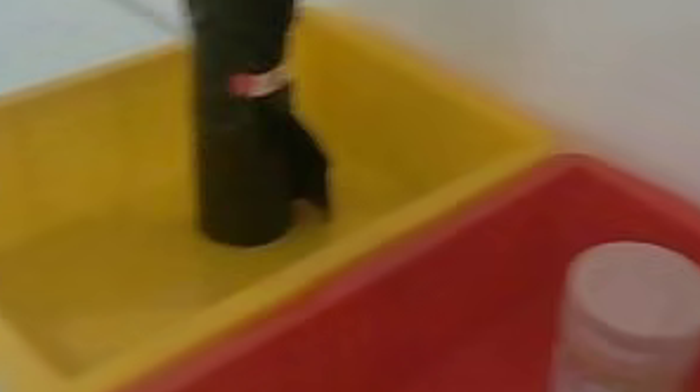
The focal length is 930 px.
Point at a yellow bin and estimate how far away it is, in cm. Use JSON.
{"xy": [27, 216], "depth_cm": 41.4}
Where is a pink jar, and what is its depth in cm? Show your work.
Pixel: (642, 305)
Opposite edges: (558, 339), (686, 382)
Span in the image = √((686 - 558)² + (382 - 339)²) = 135 px
Physical span ≈ 4.6 cm
Distance = focal length × physical span / span in the image = 930 × 4.6 / 135 = 31.7 cm
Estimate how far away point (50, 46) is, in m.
0.551
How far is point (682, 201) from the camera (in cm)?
38.6
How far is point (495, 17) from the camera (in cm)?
44.0
